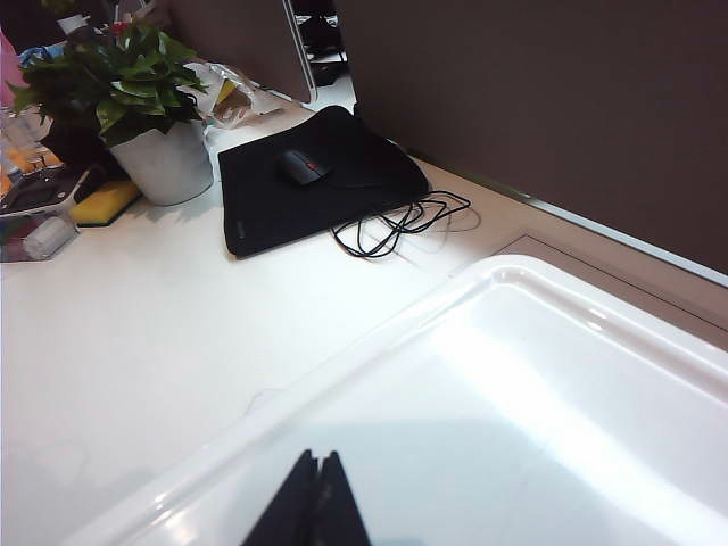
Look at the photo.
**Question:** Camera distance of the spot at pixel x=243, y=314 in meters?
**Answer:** Approximately 0.597 meters.

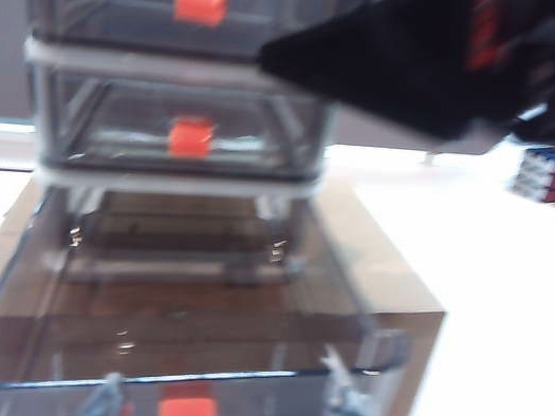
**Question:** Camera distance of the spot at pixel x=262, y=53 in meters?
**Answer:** Approximately 0.193 meters.

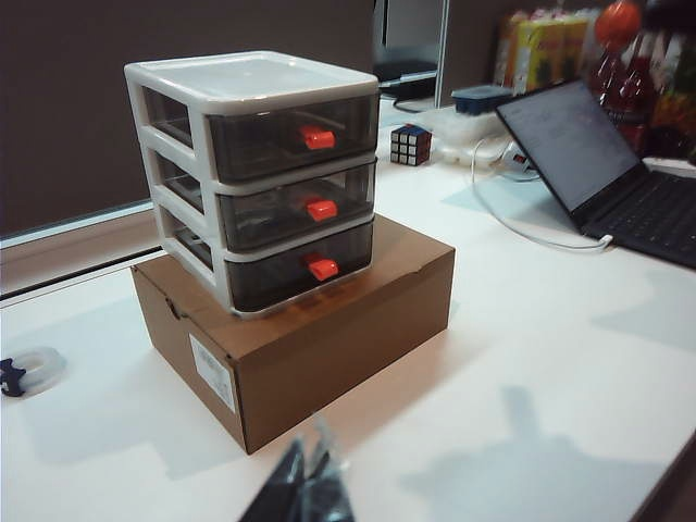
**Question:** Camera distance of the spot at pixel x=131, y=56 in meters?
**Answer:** Approximately 0.639 meters.

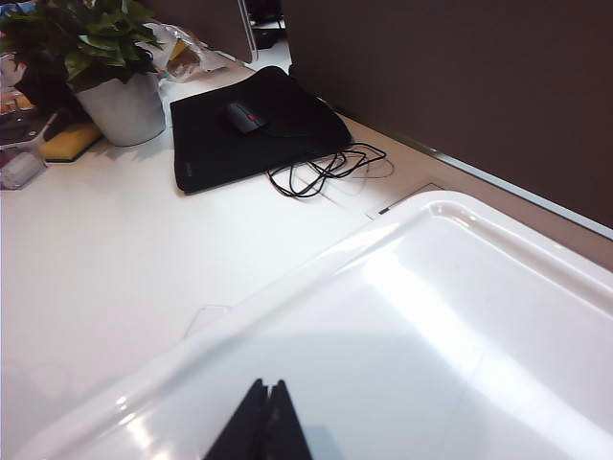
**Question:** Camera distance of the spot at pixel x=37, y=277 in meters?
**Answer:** Approximately 0.588 meters.

